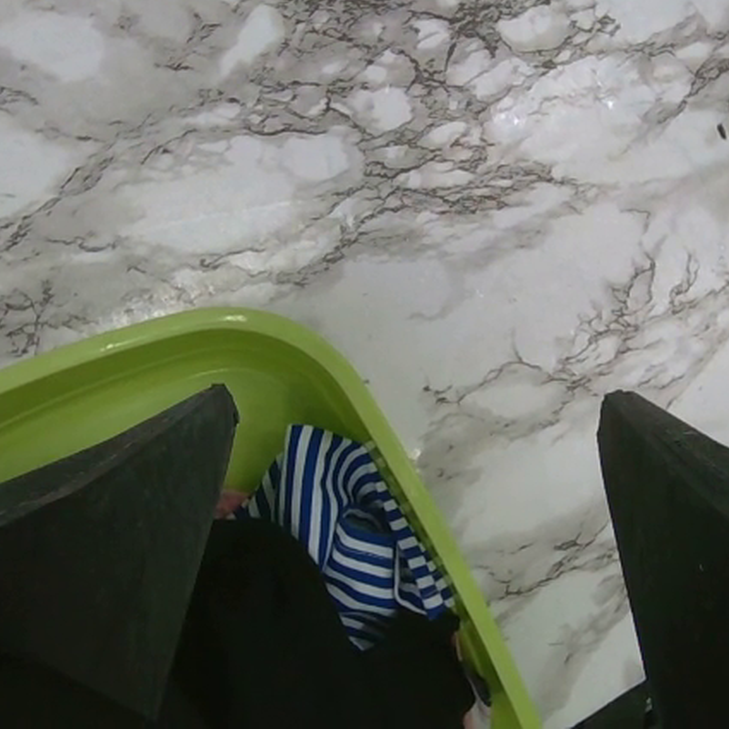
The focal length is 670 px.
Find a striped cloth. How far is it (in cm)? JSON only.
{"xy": [326, 493], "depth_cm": 30.3}
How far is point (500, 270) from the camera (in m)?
0.36
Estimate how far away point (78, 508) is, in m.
0.09
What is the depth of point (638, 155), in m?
0.37
